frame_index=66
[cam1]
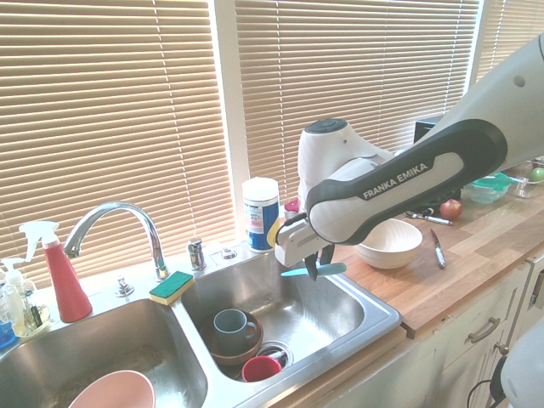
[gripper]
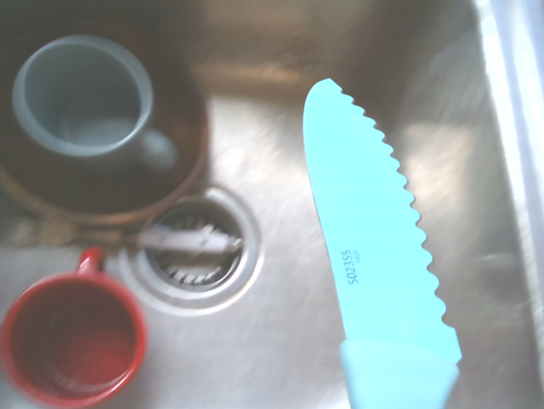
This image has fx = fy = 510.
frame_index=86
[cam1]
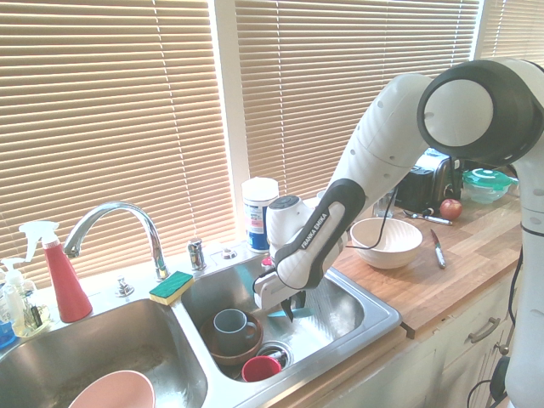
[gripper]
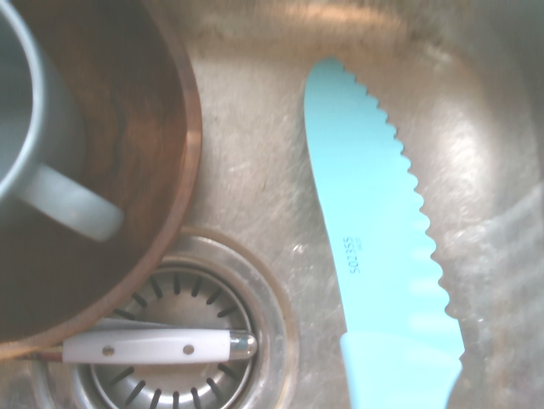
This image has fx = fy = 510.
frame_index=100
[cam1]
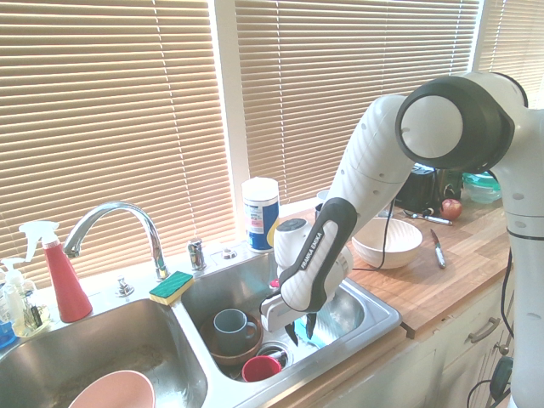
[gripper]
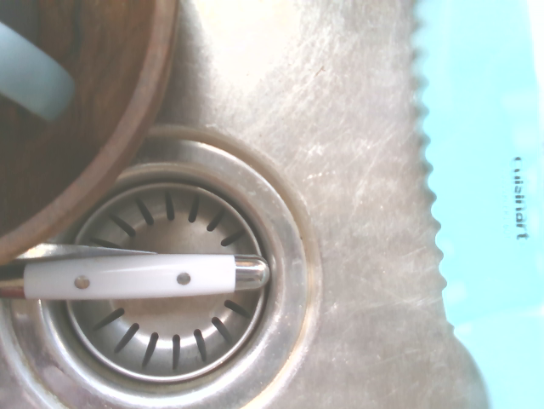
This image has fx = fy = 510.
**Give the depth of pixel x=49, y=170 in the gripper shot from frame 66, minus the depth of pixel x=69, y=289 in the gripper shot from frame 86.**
18.3cm.

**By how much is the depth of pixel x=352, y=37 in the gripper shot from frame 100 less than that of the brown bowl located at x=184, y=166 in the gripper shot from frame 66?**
21.9cm.

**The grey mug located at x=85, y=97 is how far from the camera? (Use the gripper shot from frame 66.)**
~41.6cm.

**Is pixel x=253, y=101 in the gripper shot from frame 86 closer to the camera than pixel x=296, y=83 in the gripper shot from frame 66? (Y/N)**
Y.

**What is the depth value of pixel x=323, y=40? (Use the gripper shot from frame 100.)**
~20.2cm.

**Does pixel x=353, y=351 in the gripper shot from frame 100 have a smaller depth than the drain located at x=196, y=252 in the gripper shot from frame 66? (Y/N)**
Y.

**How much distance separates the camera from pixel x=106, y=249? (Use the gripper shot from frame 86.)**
~22.1cm.

